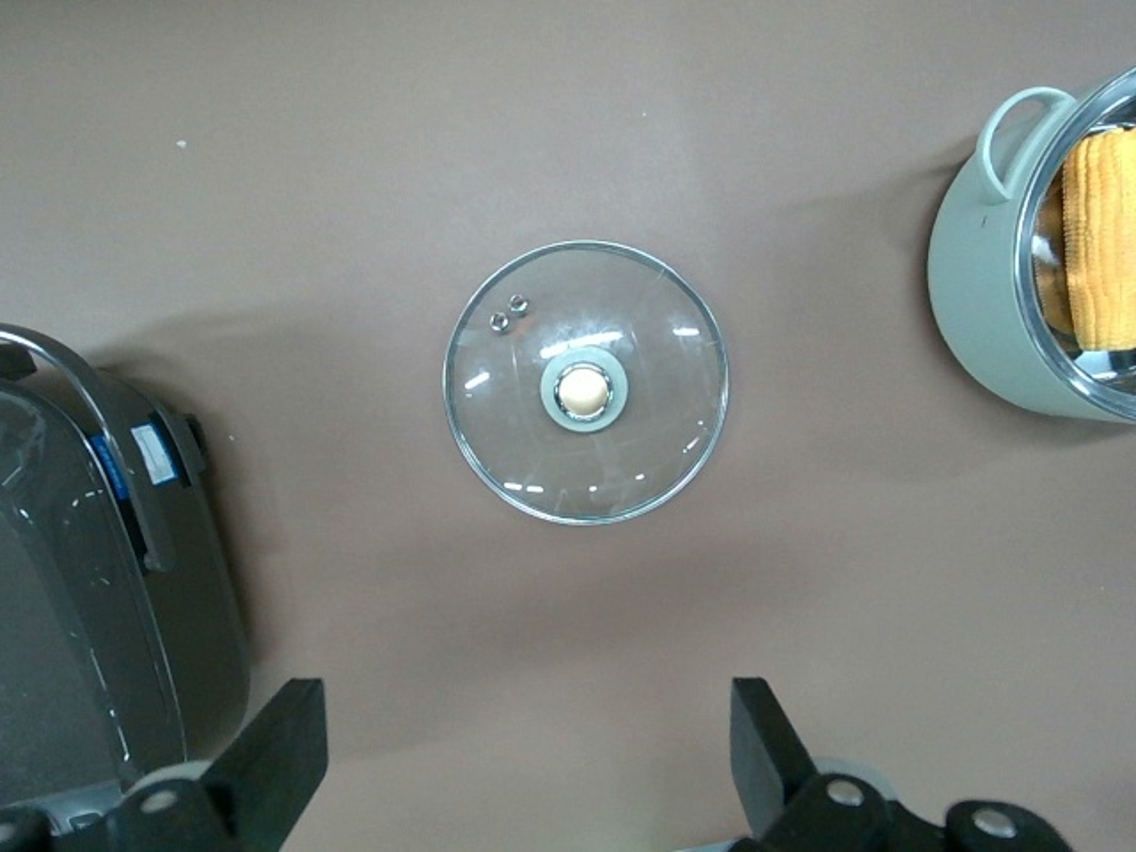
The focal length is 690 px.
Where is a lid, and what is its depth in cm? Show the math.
Position in the image: (586, 373)
Opposite edges: (444, 382), (726, 382)
Size in pixels = 726 − 444 = 282 px
Physical size ≈ 23.9 cm
Distance from the camera = focal length × physical size ÷ size in pixels = 690 × 23.9 ÷ 282 = 58.5 cm
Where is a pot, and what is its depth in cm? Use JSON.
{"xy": [996, 329], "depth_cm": 48.8}
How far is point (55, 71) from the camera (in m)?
0.551
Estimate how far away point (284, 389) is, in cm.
58.6
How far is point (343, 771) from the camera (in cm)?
63.5
